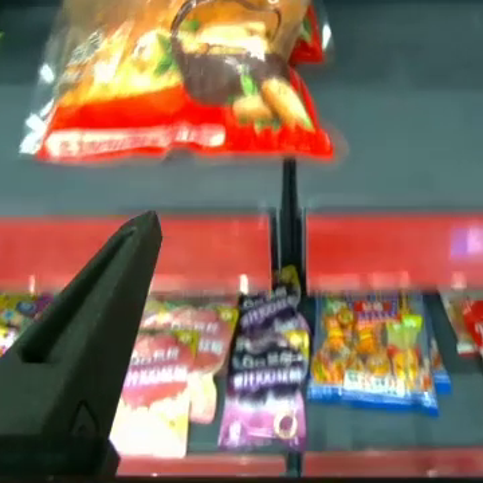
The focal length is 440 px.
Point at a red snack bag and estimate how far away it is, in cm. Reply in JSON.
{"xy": [168, 78], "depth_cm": 22.0}
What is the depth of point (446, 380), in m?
0.523
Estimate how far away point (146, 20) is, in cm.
22.0
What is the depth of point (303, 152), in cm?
23.4
